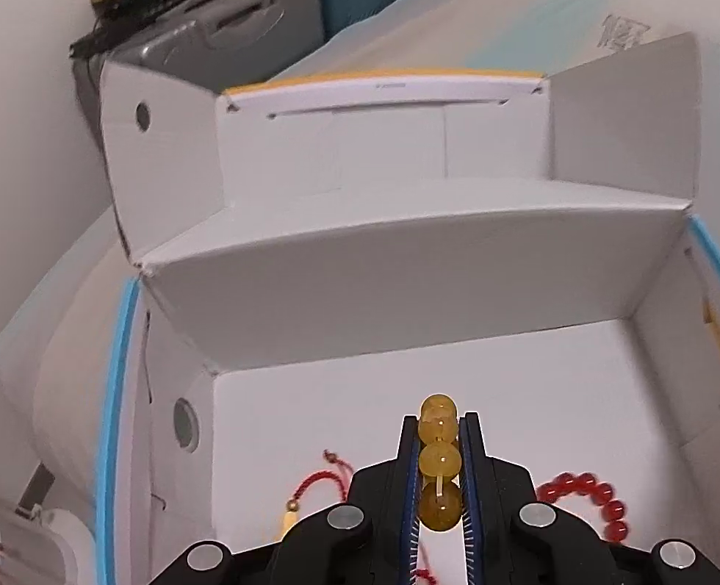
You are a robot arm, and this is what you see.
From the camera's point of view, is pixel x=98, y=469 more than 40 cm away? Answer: no
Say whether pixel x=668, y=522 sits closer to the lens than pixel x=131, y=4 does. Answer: yes
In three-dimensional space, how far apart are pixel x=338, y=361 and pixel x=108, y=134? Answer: 21.6 cm
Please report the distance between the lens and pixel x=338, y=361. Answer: 32.1 cm
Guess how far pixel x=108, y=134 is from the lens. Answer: 21.3 cm
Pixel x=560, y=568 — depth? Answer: 5.4 cm
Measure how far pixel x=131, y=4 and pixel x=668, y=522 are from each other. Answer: 95.3 cm
